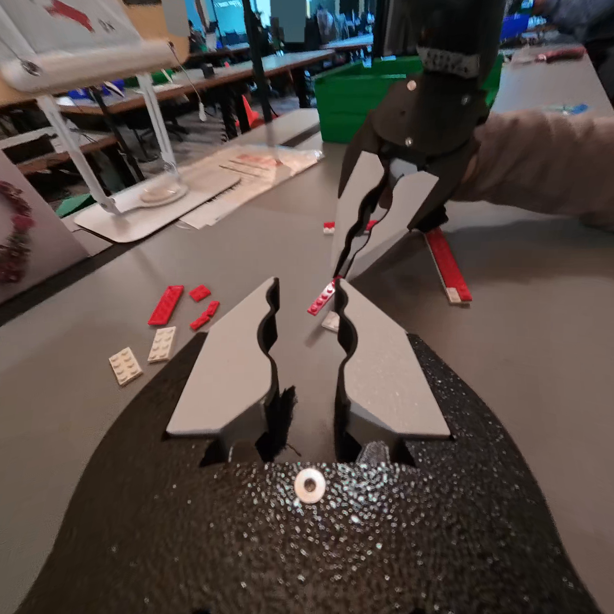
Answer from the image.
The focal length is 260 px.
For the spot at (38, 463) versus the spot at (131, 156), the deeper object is the spot at (131, 156).
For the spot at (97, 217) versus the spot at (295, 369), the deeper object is the spot at (97, 217).
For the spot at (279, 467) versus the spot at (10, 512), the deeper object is the spot at (10, 512).
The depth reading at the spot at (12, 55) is 9 inches.
